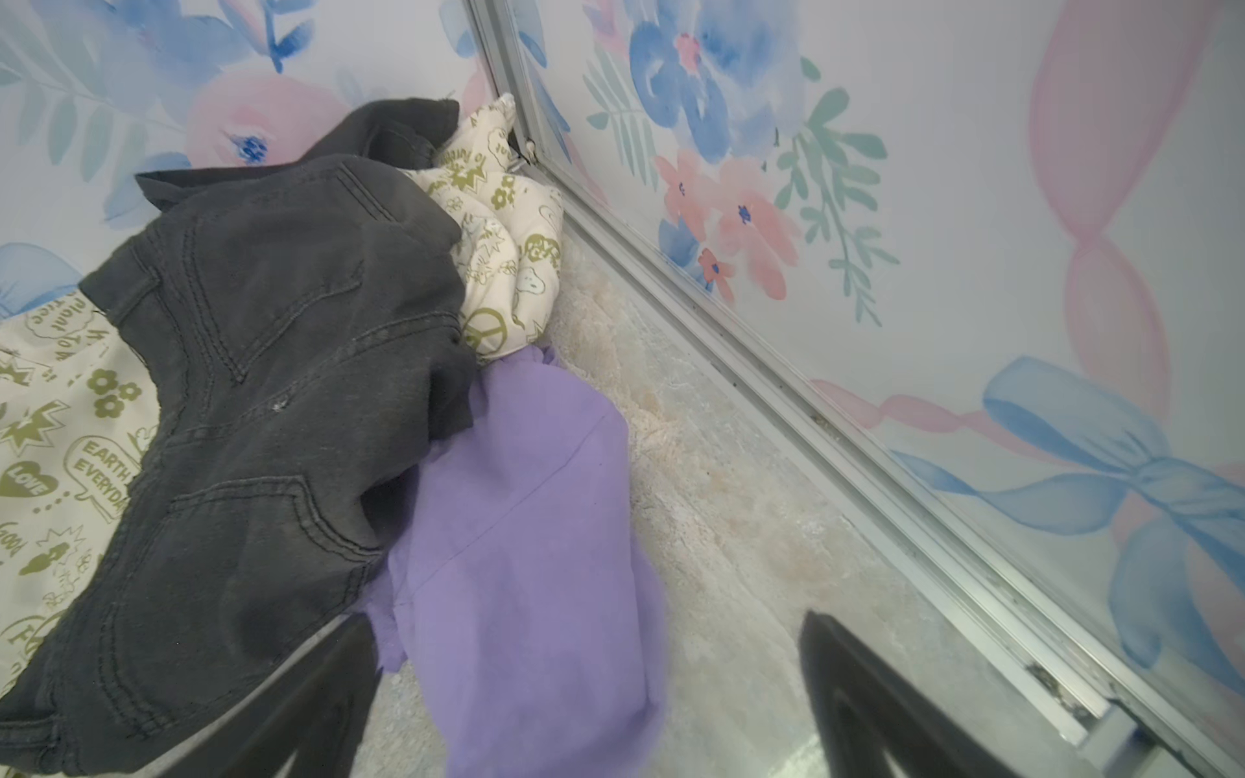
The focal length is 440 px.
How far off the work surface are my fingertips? I'd estimate 6.9 inches.
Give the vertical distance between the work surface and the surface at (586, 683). Its height is 1.9 inches.
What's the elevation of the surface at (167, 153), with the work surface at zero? It's 4.1 inches up.
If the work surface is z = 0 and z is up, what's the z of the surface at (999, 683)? It's 0.0 inches up.
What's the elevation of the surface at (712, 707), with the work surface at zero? Its height is 0.0 inches.
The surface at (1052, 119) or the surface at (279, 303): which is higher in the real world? The surface at (1052, 119) is higher.
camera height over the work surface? The camera is at 11.0 inches.
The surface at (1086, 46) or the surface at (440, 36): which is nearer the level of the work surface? The surface at (440, 36) is lower.
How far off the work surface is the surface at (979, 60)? Its height is 7.0 inches.
